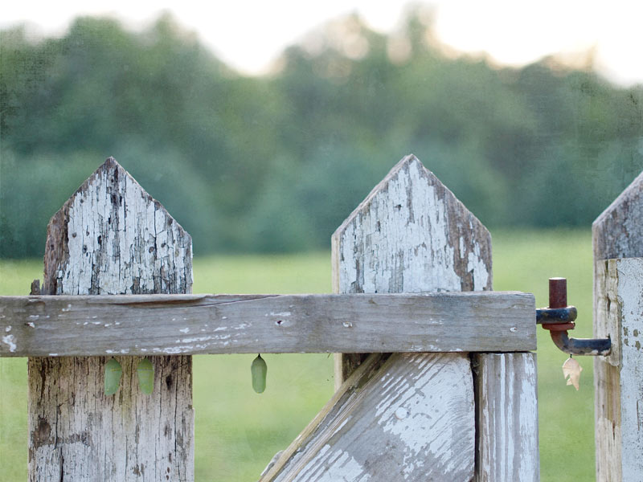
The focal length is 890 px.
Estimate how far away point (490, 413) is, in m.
0.578
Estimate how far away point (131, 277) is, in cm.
59.2
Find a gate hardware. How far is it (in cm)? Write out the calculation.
Pixel: (566, 322)
Endpoints: (549, 279), (595, 356)
Span in pixels = sqrt((595 - 549)^2 + (356 - 279)^2) = 90 px
True span ≈ 6.2 cm
Distance = focal length * true span / span in pixels = 890 * 6.2 / 90 = 61.3 cm
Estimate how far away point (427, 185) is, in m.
0.599
